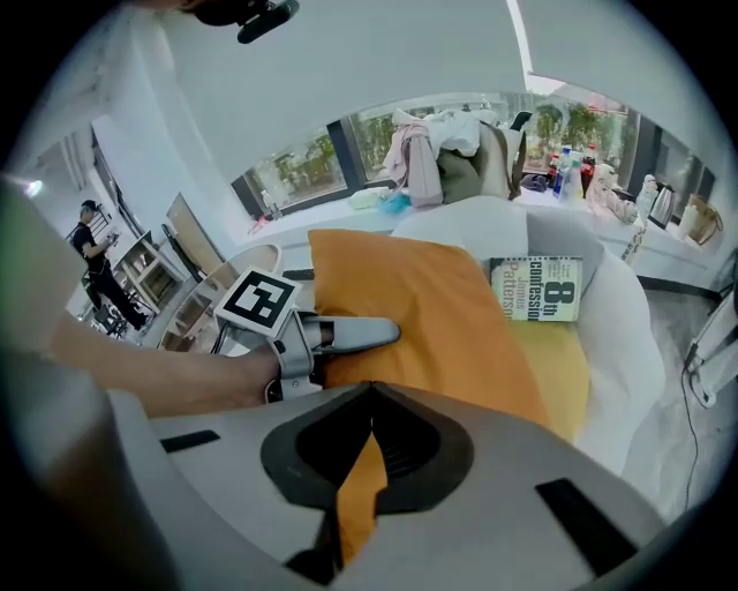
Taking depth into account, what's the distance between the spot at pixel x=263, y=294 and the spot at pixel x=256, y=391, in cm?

8.2cm

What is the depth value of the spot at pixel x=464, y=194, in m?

0.503m

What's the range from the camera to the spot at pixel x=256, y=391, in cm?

11.7cm

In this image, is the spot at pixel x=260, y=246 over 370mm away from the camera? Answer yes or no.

yes

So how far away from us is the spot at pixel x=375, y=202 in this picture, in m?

0.689m

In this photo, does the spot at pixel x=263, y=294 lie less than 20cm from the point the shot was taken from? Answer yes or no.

yes

